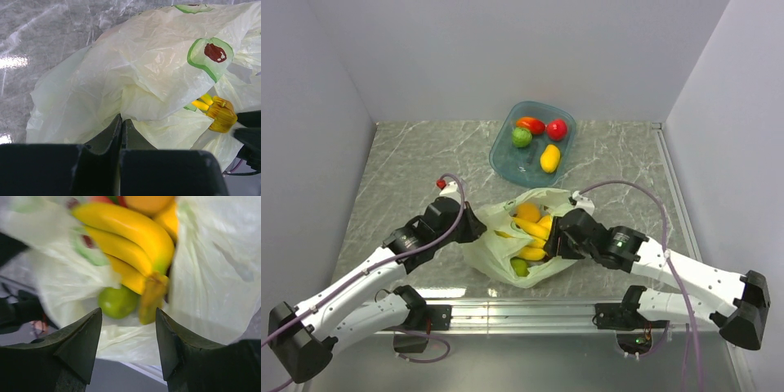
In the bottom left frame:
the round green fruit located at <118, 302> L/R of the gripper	left
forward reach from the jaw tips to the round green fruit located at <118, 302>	8.1 centimeters
